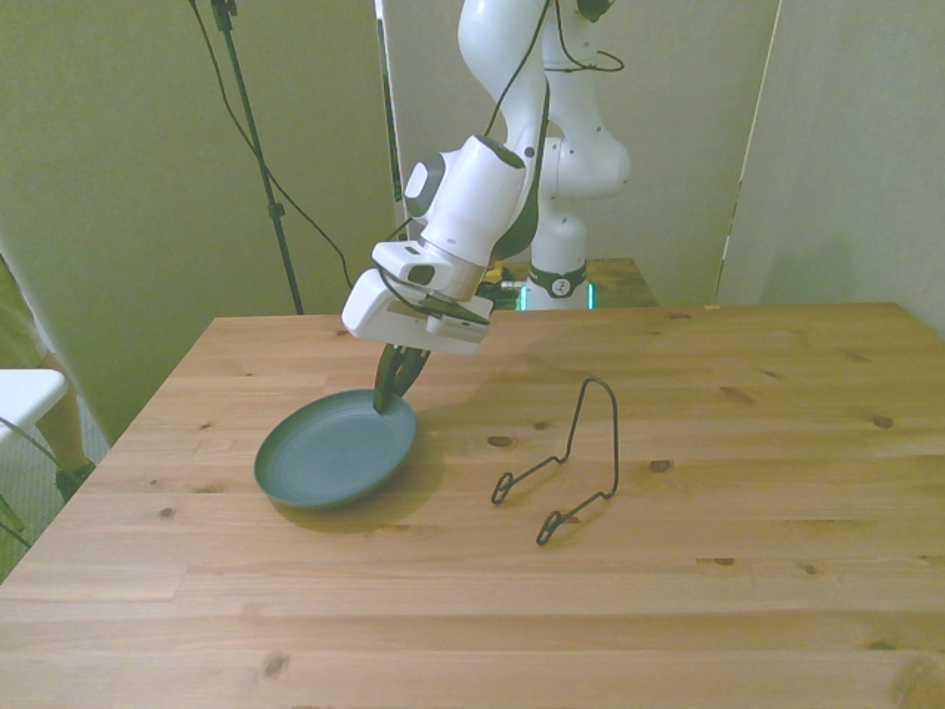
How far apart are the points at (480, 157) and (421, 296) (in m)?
0.163
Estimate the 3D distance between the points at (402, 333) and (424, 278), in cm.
7.6
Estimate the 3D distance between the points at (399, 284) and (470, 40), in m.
0.345
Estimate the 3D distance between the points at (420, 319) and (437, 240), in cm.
9.7
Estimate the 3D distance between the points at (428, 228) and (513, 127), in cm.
23.4
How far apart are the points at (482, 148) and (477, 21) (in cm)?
20.7
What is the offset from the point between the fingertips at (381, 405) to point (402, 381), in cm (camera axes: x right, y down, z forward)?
2.8, -3.1, -1.1
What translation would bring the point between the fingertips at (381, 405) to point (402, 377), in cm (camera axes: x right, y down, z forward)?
2.8, -3.6, -1.0
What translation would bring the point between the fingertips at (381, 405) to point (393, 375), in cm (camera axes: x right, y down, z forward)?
1.9, -3.9, -2.8
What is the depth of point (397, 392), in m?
0.731
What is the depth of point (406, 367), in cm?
72.5
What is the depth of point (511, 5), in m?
0.706
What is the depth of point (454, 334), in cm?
72.9
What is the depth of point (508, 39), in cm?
71.3
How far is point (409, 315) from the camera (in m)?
0.668
